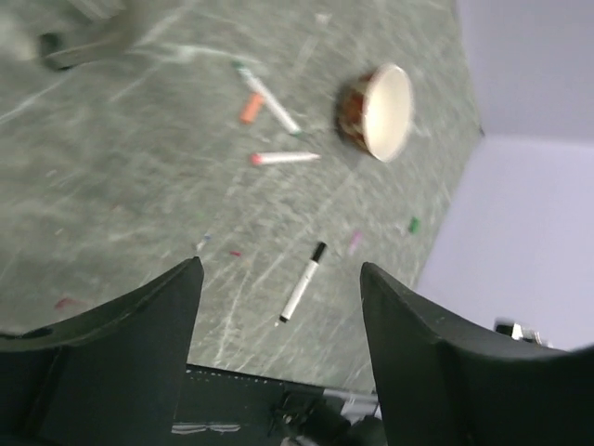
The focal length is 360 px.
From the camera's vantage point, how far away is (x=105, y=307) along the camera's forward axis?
9.3cm

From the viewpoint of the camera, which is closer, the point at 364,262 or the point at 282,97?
the point at 282,97

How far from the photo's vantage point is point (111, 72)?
10.80 inches

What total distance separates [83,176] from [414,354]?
0.281m

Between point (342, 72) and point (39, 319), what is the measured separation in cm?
42.1

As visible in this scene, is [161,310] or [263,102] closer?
[161,310]

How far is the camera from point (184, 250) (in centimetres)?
35.9

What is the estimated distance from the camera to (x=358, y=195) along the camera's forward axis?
568 mm

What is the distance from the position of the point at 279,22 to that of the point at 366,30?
0.532 ft

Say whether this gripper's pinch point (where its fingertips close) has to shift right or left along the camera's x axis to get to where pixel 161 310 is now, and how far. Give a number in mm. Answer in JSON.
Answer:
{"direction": "left", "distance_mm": 32}

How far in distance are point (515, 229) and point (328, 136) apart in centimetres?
58.9

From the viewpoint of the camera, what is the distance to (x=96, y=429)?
74 millimetres

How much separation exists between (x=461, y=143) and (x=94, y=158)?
2.608ft

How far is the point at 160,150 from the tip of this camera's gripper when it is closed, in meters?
0.218

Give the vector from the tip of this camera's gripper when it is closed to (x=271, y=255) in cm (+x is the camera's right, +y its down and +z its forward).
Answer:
(-2.4, 2.0, 30.4)

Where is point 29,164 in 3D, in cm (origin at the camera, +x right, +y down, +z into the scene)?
(-18.6, -4.2, 25.0)

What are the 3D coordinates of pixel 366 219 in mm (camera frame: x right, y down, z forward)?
(116, -9, 602)

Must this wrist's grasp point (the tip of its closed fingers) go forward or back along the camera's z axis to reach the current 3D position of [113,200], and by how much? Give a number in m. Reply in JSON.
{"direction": "forward", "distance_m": 0.148}

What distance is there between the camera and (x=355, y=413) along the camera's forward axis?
0.755 m

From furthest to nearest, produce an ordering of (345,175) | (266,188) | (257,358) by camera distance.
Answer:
(345,175) > (257,358) > (266,188)

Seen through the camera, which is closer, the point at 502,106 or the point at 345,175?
the point at 345,175

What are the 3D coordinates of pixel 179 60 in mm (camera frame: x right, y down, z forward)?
(-100, -141, 310)

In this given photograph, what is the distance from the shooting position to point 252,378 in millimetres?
485

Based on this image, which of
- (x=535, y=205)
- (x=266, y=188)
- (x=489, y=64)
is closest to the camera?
(x=266, y=188)

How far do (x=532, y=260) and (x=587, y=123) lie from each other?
1.031ft

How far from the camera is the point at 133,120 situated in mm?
294

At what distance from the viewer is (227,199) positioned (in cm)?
38.4
